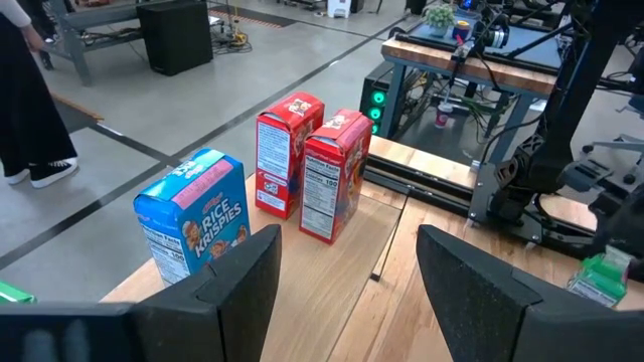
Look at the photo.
> Forward gap along the approach axis between gripper tips and the blue box seen at (x=191, y=217)? Report lengths in millimetres. Digits only.
102
> The gripper must shift which way to line up with the blue box seen at (x=191, y=217), left or right?
left
